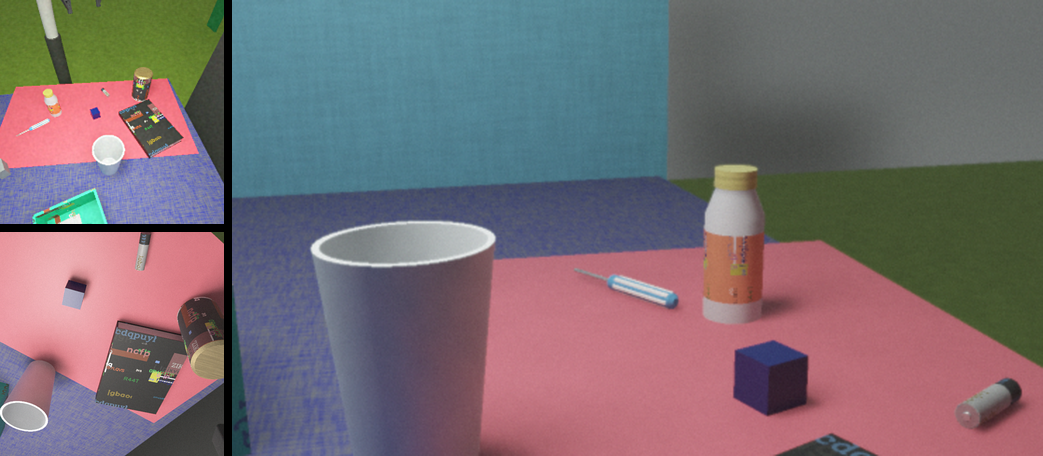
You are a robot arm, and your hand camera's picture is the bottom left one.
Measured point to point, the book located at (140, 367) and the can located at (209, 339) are 175 mm apart.
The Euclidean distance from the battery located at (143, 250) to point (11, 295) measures 223 mm.
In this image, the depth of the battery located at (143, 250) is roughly 354 mm.
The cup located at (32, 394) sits 424 mm from the camera.
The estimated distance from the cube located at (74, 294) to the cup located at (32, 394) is 179 mm.
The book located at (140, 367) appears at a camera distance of 472 mm.
